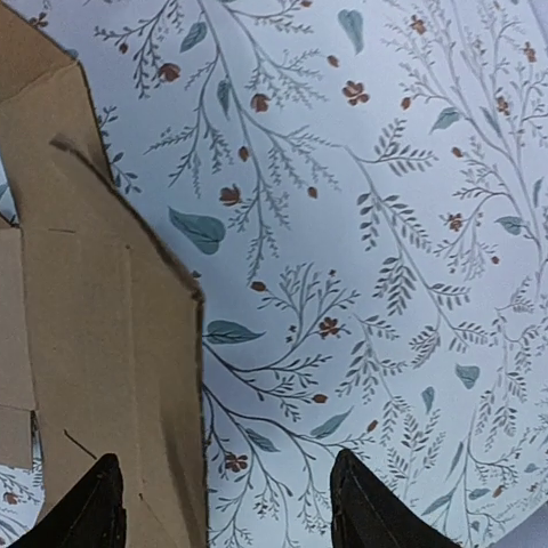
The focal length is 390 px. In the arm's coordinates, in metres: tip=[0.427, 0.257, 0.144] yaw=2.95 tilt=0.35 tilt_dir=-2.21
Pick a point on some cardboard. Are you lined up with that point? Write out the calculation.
Cardboard: pixel (62, 320)
Where the gripper would land: (190, 339)
Gap right in the image: about -0.062 m
Gap up in the image: about 0.023 m
Image right, in the arm's axes = (cos(yaw), sin(yaw)) = (cos(2.95), sin(2.95)) = (-0.982, 0.190)
Image up, in the arm's axes = (-sin(yaw), cos(yaw)) = (-0.190, -0.982)
Move = gap right * image right + gap up * image up = -0.062 * (-0.982, 0.190) + 0.023 * (-0.190, -0.982) = (0.057, -0.034) m
Target = tip + move = (0.427, 0.257) + (0.057, -0.034) = (0.484, 0.223) m
Distance to move = sqrt(0.057^2 + (-0.034)^2) = 0.066 m
Lined up (within 0.02 m)? 0.066 >= 0.02, so no
